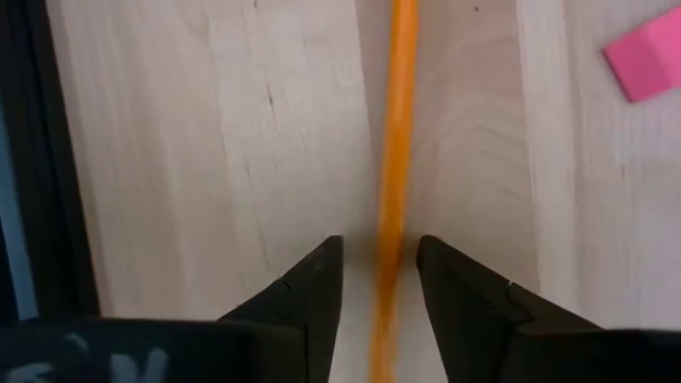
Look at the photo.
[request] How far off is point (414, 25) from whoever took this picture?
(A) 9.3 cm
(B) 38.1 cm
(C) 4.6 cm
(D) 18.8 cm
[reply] (A) 9.3 cm
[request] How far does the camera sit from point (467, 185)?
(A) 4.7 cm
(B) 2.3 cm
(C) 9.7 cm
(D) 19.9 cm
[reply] (C) 9.7 cm
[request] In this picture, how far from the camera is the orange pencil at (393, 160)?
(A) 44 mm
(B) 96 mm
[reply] (B) 96 mm
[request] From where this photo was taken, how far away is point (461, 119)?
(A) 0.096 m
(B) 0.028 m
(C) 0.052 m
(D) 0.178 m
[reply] (A) 0.096 m
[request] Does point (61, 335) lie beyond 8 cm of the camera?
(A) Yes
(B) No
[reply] (B) No
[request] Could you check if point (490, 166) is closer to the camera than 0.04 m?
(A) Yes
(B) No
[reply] (B) No
